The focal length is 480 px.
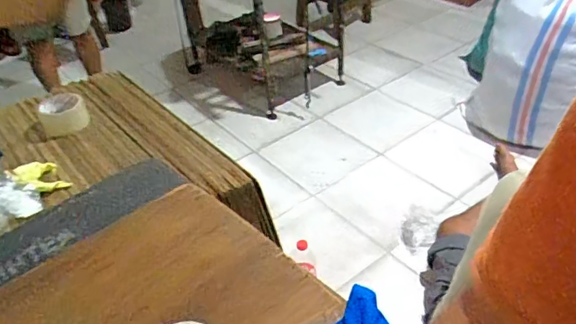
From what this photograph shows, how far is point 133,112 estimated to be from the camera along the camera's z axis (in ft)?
3.347

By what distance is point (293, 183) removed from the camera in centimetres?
198.3

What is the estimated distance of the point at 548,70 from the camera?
1.840 metres

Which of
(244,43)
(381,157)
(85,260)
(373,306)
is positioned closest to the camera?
(373,306)

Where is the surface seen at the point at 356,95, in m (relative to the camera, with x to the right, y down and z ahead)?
(0.355, -0.346, 2.530)

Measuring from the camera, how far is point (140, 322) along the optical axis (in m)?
0.630

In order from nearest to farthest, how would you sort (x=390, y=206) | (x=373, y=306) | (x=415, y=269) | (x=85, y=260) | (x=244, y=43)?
(x=373, y=306) < (x=85, y=260) < (x=415, y=269) < (x=390, y=206) < (x=244, y=43)

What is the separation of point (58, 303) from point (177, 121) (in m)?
0.434

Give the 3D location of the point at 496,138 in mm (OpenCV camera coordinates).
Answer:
(866, -99, 2026)

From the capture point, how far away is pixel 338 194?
1.951 meters

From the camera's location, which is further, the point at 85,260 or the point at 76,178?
the point at 76,178

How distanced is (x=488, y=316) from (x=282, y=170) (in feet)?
5.667

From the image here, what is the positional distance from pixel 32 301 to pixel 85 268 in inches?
3.06

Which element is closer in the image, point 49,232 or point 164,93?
point 49,232

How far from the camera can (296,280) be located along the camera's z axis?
2.157 ft

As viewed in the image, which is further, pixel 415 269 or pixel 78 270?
pixel 415 269

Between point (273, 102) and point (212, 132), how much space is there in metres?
0.374

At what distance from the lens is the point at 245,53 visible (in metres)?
2.509

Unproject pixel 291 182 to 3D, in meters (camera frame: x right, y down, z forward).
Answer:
(0.014, 0.085, 1.979)

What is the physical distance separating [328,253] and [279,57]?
1.131 metres

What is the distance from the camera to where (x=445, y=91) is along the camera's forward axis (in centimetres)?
258.6

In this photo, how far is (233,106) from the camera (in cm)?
245.7

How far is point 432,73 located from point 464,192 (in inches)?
36.91
